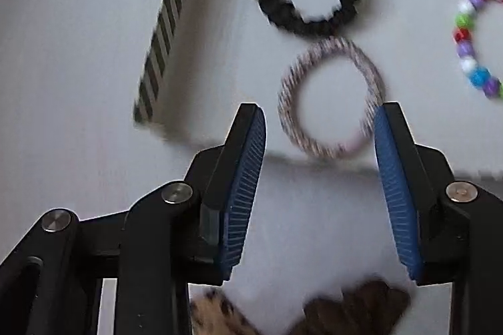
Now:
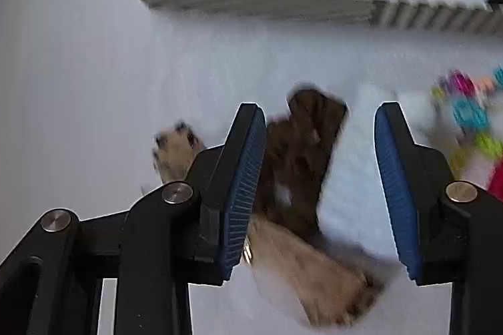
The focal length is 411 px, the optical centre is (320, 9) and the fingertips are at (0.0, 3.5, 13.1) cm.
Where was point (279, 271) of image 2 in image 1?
out of view
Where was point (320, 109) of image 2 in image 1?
[381, 305]
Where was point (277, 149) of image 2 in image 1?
[327, 332]
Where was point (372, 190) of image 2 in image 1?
out of view
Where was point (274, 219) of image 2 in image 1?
out of view
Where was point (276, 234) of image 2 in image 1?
out of view
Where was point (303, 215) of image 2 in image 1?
out of view
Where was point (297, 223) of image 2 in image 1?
out of view
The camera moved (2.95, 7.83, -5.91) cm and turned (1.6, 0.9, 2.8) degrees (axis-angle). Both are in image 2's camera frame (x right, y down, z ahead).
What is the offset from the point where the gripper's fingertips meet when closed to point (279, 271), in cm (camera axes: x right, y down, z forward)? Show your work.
Match in image 1: out of view, so can't triangulate
Estimated depth ≈ 16.2 cm
Right of the camera ≈ -1.9 cm
Down from the camera ≈ 12.2 cm
Offset = (right, down, depth) - fingertips = (-1.9, 12.2, 16.2) - (0.0, 3.5, 13.1) = (-1.9, 8.7, 3.1) cm
Between the fingers? no
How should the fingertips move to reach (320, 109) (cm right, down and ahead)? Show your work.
Match in image 1: (381, 305)
Lens distortion: too large to triangulate
Estimated depth ≈ 19.6 cm
Right of the camera = (x - centre x) · depth / focal length = (320 - 320) · 19.6 / 411 = 0.0 cm
Down from the camera = (y - centre y) · depth / focal length = (109 - 9) · 19.6 / 411 = 4.8 cm
Offset = (right, down, depth) - fingertips = (0.0, 4.8, 19.6) - (0.0, 3.5, 13.1) = (0.0, 1.3, 6.5) cm
Between the fingers? no
